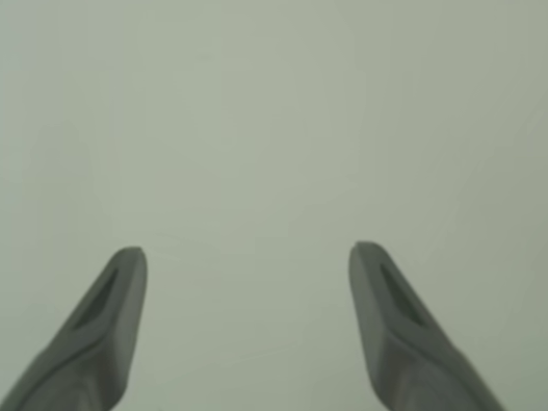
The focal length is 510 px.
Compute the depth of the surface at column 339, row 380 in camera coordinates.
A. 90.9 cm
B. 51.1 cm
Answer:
B
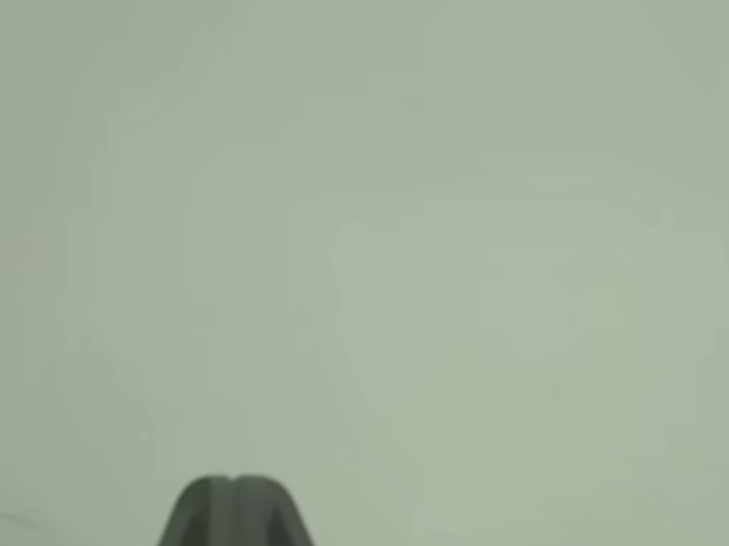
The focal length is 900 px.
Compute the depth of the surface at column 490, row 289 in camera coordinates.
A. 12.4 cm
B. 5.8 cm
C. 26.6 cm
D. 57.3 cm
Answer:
D
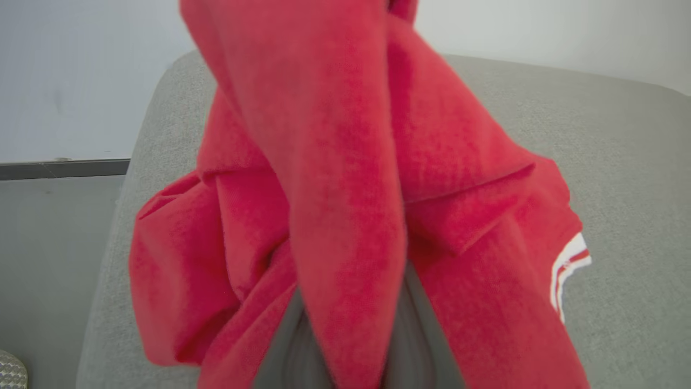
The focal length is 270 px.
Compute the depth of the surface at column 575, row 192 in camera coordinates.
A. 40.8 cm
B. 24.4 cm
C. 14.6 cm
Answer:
B
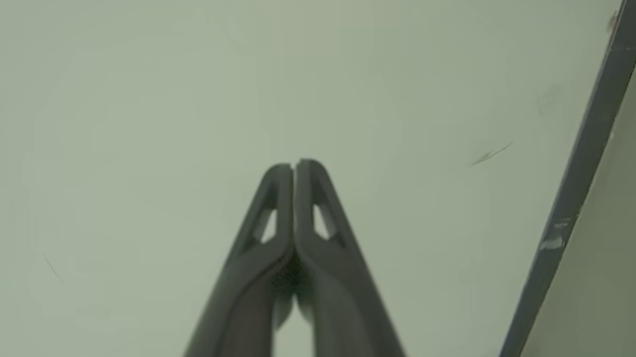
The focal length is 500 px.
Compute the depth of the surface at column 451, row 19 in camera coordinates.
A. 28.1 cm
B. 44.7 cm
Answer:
B
